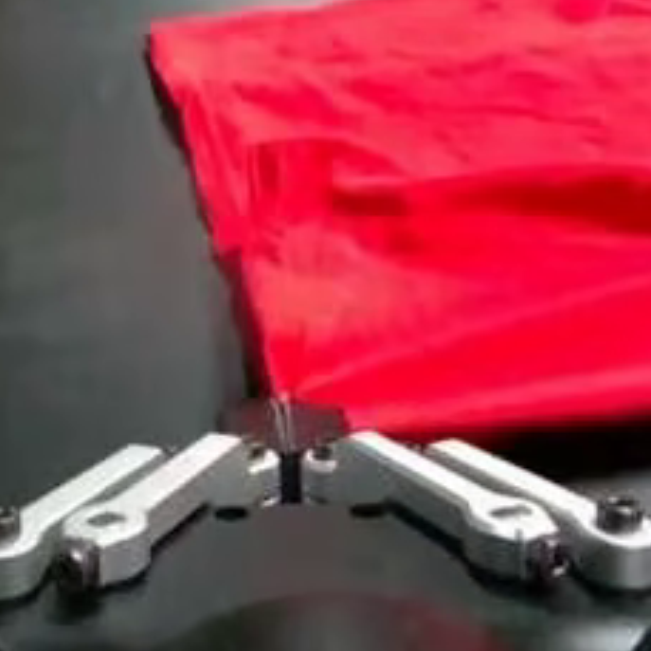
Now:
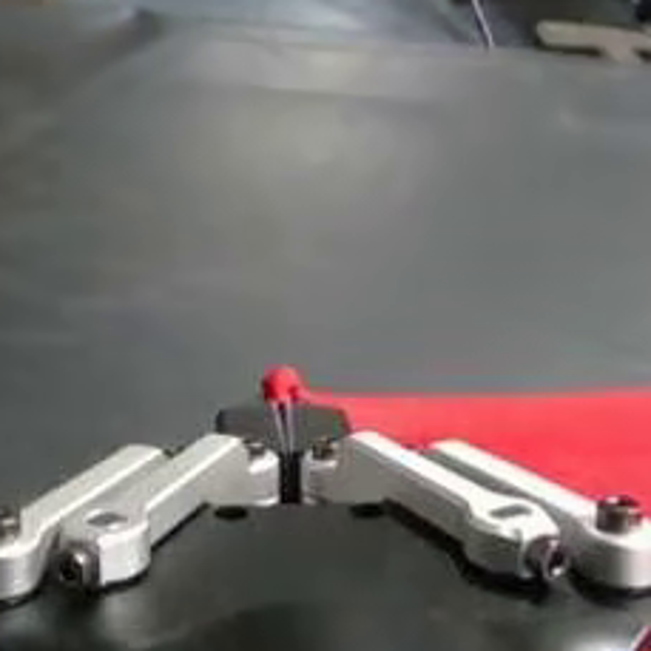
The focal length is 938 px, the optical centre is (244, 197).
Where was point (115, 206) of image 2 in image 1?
[81, 18]
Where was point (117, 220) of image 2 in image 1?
[83, 22]
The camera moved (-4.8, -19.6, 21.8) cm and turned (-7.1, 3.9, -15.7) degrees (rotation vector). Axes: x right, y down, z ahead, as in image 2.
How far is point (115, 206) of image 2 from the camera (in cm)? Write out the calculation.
Same point in image 1: (81, 18)
Lens distortion: small
Without the rotation = (81, 18) rotated by (7.1, -3.9, 15.7) degrees = (82, -157)
Parallax in y = -157 − 206 = -363 px
Pixels from centre = -157 − 197 = -354 px
Depth = (focal length × move down − pixels from centre × move ahead) ÷ parallax = (938 × (-19.6) − (-354) × 21.8) ÷ (-363) = (-18384.8 − (-7717.2)) ÷ (-363) = -10667.6 ÷ (-363) = 29.4 cm
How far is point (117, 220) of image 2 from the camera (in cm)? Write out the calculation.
Same point in image 1: (83, 22)
Lens distortion: small
Without the rotation = (83, 22) rotated by (7.1, -3.9, 15.7) degrees = (83, -152)
Parallax in y = -152 − 220 = -372 px
Pixels from centre = -152 − 197 = -349 px
Depth = (focal length × move down − pixels from centre × move ahead) ÷ parallax = (938 × (-19.6) − (-349) × 21.8) ÷ (-372) = (-18384.8 − (-7608.2)) ÷ (-372) = -10776.6 ÷ (-372) = 29.0 cm
